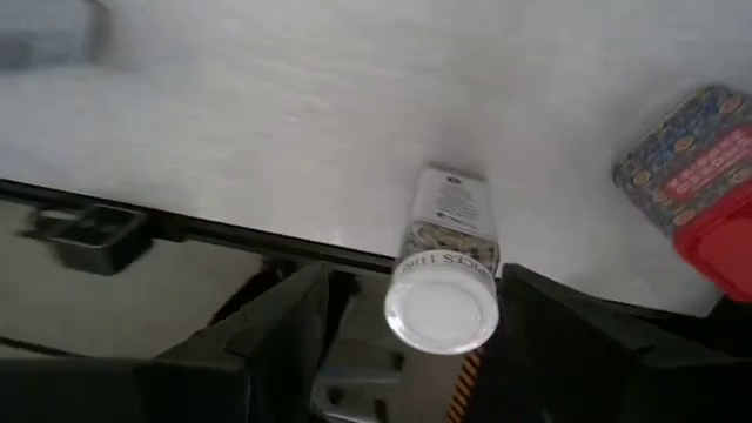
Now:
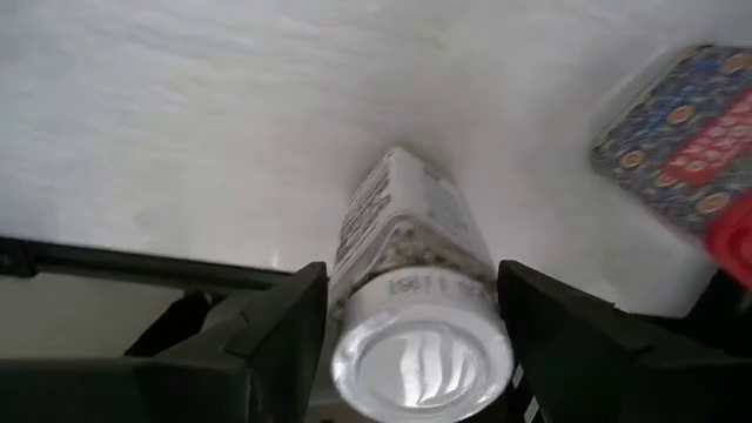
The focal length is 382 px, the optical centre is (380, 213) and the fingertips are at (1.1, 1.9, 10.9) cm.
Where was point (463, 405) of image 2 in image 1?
[470, 334]
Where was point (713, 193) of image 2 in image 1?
[687, 210]
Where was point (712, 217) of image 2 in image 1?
[679, 229]
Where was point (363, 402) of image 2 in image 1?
[401, 329]
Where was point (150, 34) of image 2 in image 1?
[277, 76]
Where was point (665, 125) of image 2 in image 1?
[671, 151]
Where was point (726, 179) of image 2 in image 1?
[698, 199]
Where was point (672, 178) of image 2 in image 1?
[664, 195]
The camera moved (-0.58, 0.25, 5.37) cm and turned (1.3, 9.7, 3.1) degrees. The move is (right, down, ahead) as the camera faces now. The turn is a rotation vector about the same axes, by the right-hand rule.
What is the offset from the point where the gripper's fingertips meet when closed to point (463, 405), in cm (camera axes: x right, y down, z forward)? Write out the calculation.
Same point in image 1: (470, 334)
Lens distortion: small
Corrected for the turn = (470, 334) rotated by (-1.3, -9.7, -3.1) degrees = (411, 337)
Disparity in y = 337 − 405 = -68 px
Pixels from centre = 337 − 213 = 124 px
Depth = (focal length × move down − pixels from centre × move ahead) / disparity = (382 × 0.25 − 124 × 5.37) / (-68) = (95.5 − 665.88) / (-68) = -570.38 / (-68) = 8.4 cm
Right of the camera = (x − centre x) × depth / focal length = (463 − 380) × 8.4 / 382 = 1.8 cm
Down from the camera = (y − centre y) × depth / focal length = (405 − 213) × 8.4 / 382 = 4.2 cm
From the fingertips = (right, down, depth) − fingertips = (1.8, 4.2, 8.4) − (1.1, 1.9, 10.9) = (0.7, 2.3, -2.5) cm
Would closing now pinch that exact spot? maybe
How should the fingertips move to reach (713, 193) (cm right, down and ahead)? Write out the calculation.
Same point in image 1: (687, 210)
Lens distortion: small
Corrected for the turn = (687, 210) rotated by (-1.3, -9.7, -3.1) degrees = (592, 205)
Disparity in x = 592 − 713 = -121 px
Pixels from centre = 592 − 380 = 212 px
Depth = (focal length × move right − pixels from centre × move ahead) / disparity = (382 × (-0.58) − 212 × 5.37) / (-121) = (-221.56 − 1138.44) / (-121) = -1360 / (-121) = 11.2 cm
Right of the camera = (x − centre x) × depth / focal length = (713 − 380) × 11.2 / 382 = 9.8 cm
Down from the camera = (y − centre y) × depth / focal length = (193 − 213) × 11.2 / 382 = -0.6 cm
From the fingertips = (right, down, depth) − fingertips = (9.8, -0.6, 11.2) − (1.1, 1.9, 10.9) = (8.7, -2.5, 0.3) cm
Would closing now pinch that exact spot? no
